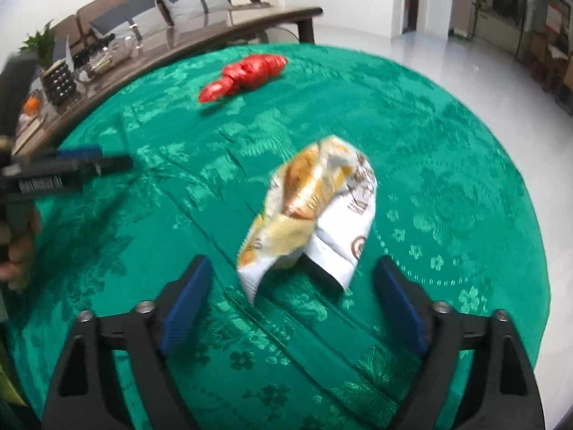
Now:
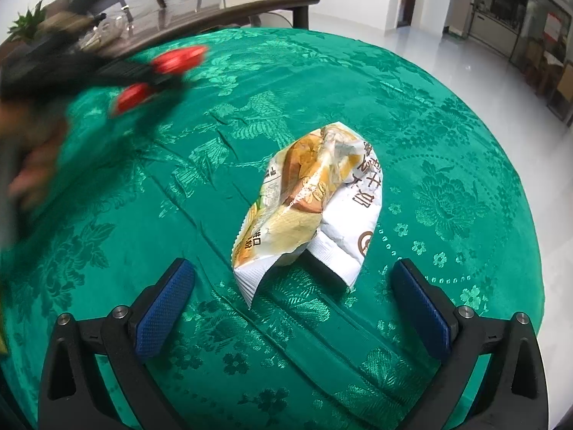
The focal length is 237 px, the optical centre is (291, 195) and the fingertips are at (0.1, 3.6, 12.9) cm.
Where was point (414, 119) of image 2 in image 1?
[414, 128]
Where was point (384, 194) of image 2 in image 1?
[378, 202]
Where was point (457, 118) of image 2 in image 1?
[458, 123]
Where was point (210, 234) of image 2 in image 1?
[221, 243]
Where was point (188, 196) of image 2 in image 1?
[200, 210]
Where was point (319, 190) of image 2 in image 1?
[313, 199]
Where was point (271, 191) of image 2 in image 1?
[274, 203]
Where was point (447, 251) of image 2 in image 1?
[444, 254]
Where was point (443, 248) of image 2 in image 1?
[440, 251]
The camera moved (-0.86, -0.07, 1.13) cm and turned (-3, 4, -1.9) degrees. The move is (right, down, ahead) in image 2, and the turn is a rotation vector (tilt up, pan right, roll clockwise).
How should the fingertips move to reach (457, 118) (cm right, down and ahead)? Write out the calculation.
Match in image 1: (458, 123)
Lens distortion: large, but it mostly cancels out here
Without the rotation = (458, 123) rotated by (3, -4, 1.9) degrees = (439, 118)
Disparity in x = 439 - 457 = -18 px
Pixels from centre = 439 - 291 = 148 px
Depth = (focal length * move right - pixels from centre * move ahead) / disparity = (237 * (-0.86) - 148 * 1.13) / (-18) = (-203.82 - 167.24) / (-18) = -371.06 / (-18) = 20.6 cm
Right of the camera: about 18.5 cm
Down from the camera: about -8.5 cm
From the fingertips = (right, down, depth) - fingertips = (18.5, -8.5, 20.6) - (0.1, 3.6, 12.9) = (18.4, -12.1, 7.7) cm
Is that point where the fingertips would close? no
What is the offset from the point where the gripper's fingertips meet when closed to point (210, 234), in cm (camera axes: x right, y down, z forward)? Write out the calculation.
Match in image 1: (221, 243)
Lens distortion: small
Without the rotation = (221, 243) rotated by (3, -4, 1.9) degrees = (202, 229)
Disparity in x = 202 - 210 = -8 px, too small to triangulate
Depth by eye: about 12.1 cm
Right of the camera: about -4.4 cm
Down from the camera: about 2.1 cm
From the fingertips = (right, down, depth) - fingertips = (-4.4, 2.1, 12.1) - (0.1, 3.6, 12.9) = (-4.5, -1.5, -0.8) cm
Is that point where the fingertips would close? maybe
